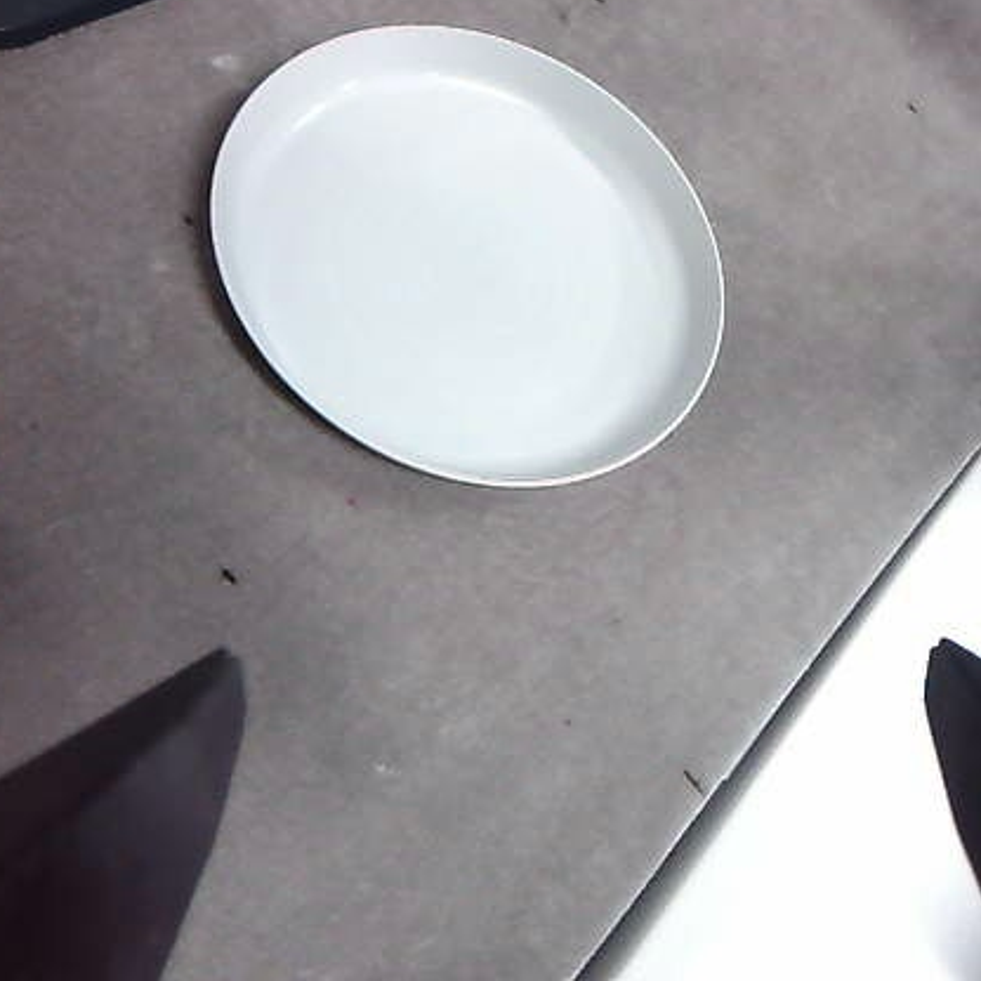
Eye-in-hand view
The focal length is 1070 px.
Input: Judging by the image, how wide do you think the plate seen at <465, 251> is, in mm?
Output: ~188 mm
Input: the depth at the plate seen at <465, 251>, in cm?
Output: ~39.2 cm
